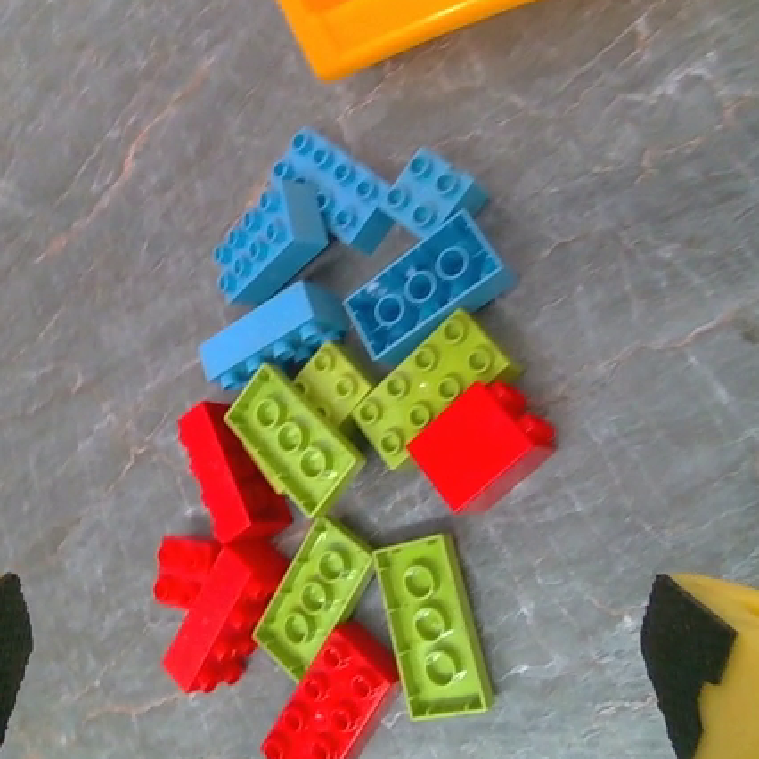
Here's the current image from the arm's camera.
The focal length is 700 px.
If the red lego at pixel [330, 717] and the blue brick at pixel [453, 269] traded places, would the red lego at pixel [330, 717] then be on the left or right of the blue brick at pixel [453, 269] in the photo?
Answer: right
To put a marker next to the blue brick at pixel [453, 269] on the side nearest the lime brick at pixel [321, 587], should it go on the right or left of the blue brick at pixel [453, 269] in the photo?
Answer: left
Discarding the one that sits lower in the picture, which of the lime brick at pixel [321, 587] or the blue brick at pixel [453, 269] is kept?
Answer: the blue brick
